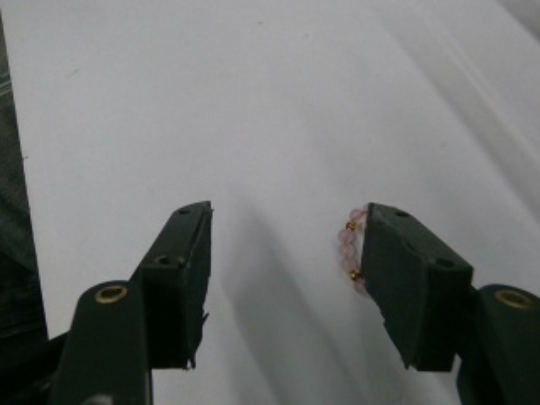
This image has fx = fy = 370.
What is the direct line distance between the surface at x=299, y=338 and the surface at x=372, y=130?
7.5 cm

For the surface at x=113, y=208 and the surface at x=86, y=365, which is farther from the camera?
the surface at x=113, y=208

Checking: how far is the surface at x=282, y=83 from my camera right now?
14.7 cm

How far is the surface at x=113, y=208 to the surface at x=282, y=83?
8.2 cm

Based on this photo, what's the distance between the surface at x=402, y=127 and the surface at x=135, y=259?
10.4 cm

